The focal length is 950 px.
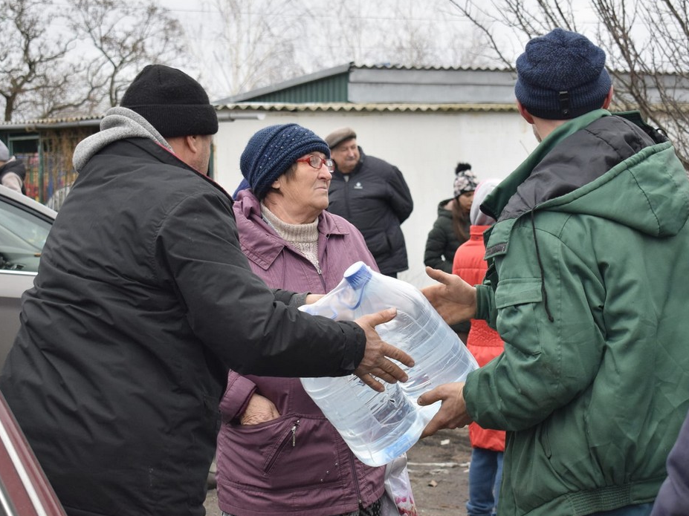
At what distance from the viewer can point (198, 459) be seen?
2414 millimetres

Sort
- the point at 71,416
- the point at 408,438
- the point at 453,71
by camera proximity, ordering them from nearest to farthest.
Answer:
1. the point at 71,416
2. the point at 408,438
3. the point at 453,71

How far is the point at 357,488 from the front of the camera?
3258mm

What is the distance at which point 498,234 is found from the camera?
2.47 metres

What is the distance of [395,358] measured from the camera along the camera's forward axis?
2772mm

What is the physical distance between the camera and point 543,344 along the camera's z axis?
2.32 m

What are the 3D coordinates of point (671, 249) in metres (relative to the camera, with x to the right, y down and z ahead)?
(0.82, -0.02, 2.37)

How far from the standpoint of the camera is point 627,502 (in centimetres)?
235

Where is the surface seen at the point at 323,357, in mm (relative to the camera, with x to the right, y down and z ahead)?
(-55, 263, 2503)

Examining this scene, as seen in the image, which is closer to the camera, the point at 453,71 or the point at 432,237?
the point at 432,237

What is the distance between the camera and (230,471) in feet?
10.9

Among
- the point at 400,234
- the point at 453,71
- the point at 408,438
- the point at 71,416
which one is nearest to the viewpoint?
the point at 71,416

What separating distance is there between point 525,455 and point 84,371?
1145 mm

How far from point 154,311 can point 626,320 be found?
3.79ft

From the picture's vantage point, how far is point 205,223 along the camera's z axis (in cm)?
237

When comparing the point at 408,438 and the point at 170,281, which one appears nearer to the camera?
the point at 170,281

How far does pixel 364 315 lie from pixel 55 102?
32.9 metres

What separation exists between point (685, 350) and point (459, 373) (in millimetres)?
1026

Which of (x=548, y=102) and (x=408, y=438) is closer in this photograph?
(x=548, y=102)

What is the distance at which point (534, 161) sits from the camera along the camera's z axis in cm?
257

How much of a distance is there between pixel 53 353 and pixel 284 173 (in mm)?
1372

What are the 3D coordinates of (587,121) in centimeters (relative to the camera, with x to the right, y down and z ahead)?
(64, -36, 252)

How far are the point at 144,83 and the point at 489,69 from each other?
15.1 meters
